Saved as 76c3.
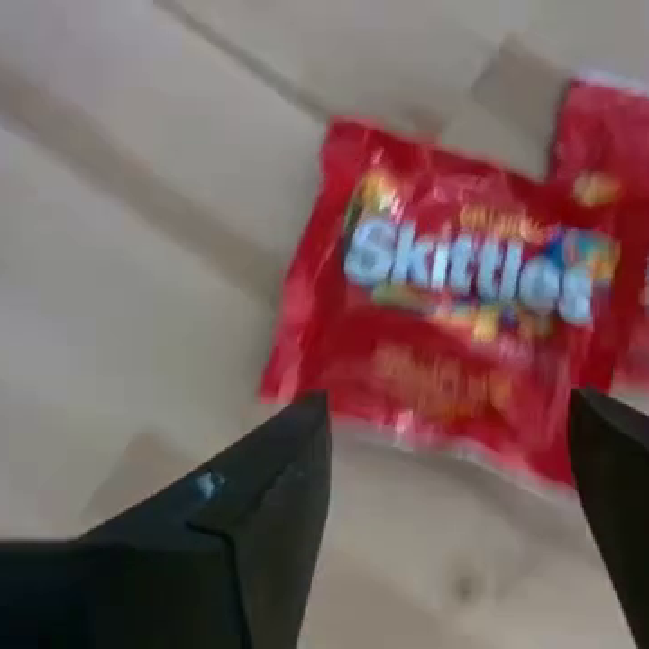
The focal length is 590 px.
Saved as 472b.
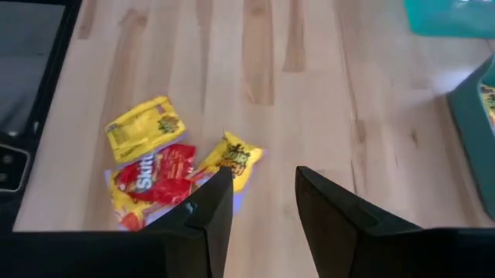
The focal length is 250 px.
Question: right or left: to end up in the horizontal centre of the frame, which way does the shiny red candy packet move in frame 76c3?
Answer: left

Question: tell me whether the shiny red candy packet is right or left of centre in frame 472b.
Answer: left

